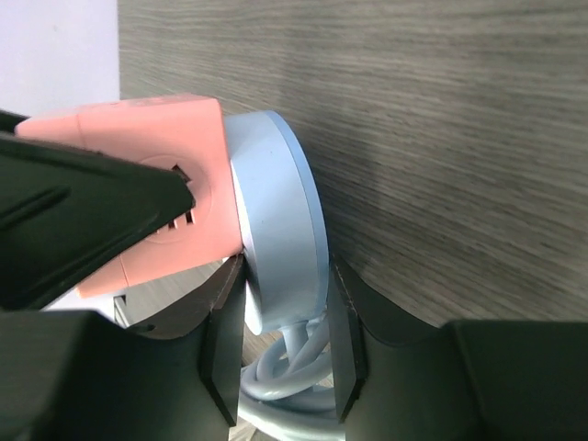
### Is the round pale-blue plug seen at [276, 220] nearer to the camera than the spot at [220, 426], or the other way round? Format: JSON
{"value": "spot at [220, 426]"}

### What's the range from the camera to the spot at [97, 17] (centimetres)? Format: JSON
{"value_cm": 41.6}

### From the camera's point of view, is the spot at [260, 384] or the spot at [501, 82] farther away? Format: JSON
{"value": "spot at [260, 384]"}

